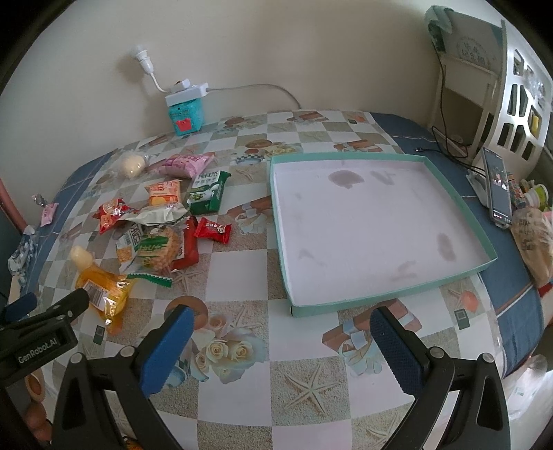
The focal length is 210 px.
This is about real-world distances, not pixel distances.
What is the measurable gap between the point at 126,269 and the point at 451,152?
28.74 inches

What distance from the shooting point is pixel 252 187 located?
31.3cm

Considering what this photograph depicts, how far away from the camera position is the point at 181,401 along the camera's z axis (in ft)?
0.468

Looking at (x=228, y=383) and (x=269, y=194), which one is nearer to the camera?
(x=228, y=383)

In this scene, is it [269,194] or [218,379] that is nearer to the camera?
[218,379]

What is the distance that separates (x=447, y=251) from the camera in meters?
0.220

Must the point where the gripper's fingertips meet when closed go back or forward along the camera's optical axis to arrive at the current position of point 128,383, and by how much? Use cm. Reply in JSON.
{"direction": "back", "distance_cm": 8.4}

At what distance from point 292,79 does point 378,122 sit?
10.28 inches

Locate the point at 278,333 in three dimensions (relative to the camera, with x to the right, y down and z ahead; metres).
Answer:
(-0.002, 0.083, 0.185)

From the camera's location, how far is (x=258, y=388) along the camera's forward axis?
15.3 cm

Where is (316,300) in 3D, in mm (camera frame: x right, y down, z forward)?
(36, 56, 202)

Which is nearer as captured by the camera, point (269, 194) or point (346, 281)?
point (346, 281)

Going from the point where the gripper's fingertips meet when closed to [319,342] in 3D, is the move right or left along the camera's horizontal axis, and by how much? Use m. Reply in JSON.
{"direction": "right", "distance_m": 0.034}

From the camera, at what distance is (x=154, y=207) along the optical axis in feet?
0.711

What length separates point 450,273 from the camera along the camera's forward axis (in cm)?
20.2

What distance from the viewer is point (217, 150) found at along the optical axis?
39.8 cm

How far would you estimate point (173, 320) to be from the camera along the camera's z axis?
0.086 m

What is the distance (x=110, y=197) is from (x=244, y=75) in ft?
1.470

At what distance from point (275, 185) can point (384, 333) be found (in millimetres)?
244

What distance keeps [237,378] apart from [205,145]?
0.450 metres

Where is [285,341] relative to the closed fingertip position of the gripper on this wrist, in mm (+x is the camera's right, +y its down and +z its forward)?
(4, 53, 51)

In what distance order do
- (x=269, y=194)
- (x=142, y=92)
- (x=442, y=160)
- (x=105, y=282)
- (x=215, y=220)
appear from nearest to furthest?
(x=105, y=282)
(x=215, y=220)
(x=269, y=194)
(x=442, y=160)
(x=142, y=92)

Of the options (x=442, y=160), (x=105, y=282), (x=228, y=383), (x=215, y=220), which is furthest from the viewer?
(x=442, y=160)

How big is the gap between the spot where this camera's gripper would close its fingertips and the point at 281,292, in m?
0.083

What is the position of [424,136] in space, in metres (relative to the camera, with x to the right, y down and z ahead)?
(0.400, -0.299, 0.433)

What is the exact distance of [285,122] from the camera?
46.4cm

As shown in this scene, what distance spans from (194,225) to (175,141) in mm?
377
